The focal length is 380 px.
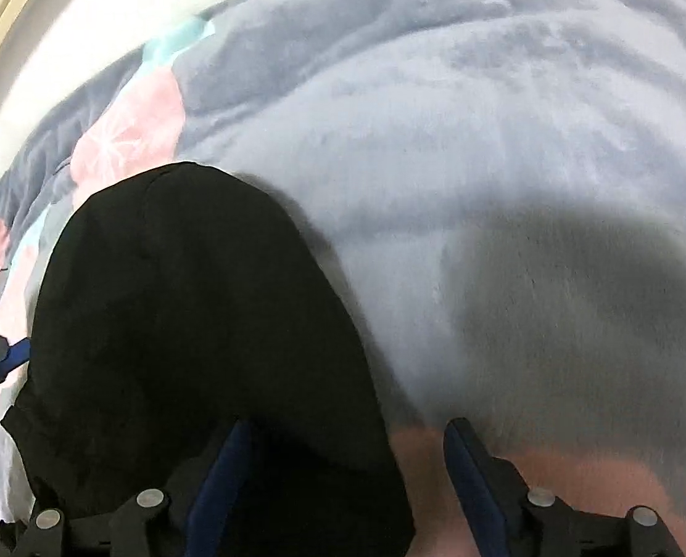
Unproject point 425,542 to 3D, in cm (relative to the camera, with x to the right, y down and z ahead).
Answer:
(2.3, 7.1, 8.3)

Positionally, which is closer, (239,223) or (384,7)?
(239,223)

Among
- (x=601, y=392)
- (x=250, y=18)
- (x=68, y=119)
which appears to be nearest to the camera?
(x=601, y=392)

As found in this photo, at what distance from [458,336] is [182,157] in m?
0.23

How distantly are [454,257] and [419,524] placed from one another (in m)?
0.08

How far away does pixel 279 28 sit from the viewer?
21.9 centimetres

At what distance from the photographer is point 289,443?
106 millimetres

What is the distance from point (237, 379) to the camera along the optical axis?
11.4 centimetres

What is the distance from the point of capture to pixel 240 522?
9.0cm

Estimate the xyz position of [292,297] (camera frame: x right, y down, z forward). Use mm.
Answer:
(-16, 6, 123)

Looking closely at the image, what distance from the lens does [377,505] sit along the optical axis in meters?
0.09

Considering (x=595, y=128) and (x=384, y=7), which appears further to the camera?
(x=384, y=7)

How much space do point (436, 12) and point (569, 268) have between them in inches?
6.37

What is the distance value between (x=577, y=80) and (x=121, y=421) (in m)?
0.21

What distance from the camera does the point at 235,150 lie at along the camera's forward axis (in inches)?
8.06

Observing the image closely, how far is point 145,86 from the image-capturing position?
29.6 centimetres

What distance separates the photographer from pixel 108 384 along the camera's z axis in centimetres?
11.5

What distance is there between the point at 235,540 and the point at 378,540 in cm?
4.2

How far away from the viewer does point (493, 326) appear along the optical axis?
98mm

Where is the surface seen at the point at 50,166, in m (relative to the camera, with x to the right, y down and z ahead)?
(-0.435, -0.185, 0.427)

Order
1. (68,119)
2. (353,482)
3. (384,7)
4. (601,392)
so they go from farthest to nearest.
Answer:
(68,119) > (384,7) > (353,482) > (601,392)

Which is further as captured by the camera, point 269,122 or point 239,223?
point 269,122

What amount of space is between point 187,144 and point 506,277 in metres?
0.23
